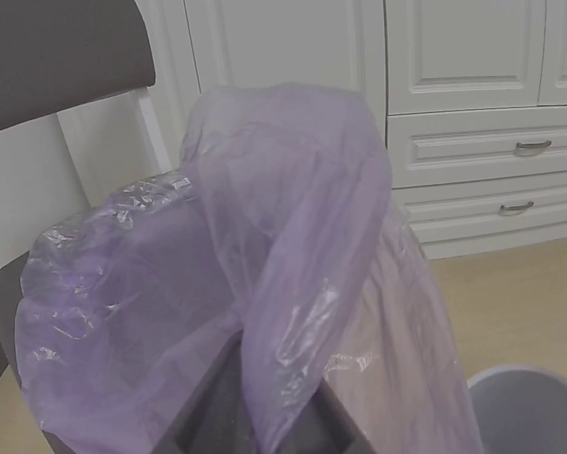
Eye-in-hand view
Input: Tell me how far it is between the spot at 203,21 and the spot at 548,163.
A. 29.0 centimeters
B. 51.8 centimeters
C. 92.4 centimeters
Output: C.
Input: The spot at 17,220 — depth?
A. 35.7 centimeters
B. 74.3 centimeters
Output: B.
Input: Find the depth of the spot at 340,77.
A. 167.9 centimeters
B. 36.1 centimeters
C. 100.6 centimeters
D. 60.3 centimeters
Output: D.
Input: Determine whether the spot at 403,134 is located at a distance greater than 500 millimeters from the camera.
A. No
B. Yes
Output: B.
